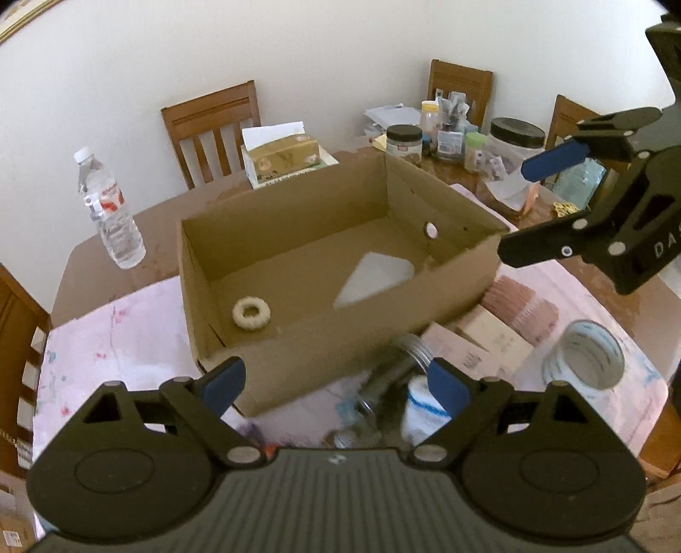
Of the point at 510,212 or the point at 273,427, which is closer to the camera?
the point at 273,427

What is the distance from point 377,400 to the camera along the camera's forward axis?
0.239 meters

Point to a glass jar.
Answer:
[402,361]

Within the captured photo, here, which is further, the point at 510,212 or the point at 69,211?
the point at 69,211

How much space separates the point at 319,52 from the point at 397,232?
1.129m

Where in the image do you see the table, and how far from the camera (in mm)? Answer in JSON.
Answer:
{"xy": [84, 272], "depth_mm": 472}

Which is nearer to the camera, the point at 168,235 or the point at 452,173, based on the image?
the point at 168,235

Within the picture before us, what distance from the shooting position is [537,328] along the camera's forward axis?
0.271m

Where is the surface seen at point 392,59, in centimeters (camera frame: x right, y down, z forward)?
(26.5, -108.0, 121.1)

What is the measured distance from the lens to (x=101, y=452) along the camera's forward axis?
48mm

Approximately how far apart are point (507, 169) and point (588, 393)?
1.151ft

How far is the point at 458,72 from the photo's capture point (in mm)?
1126

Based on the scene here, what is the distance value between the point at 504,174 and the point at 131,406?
525 mm

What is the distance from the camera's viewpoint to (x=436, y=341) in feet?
0.913

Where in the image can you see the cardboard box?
(340,272)

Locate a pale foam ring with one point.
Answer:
(250,313)

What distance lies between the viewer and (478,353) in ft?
0.868

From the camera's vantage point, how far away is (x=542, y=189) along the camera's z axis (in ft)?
1.696

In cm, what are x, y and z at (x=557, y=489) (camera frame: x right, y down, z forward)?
(4.2, 3.9, 4.0)

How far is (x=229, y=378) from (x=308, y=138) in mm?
539

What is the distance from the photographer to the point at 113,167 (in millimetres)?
998
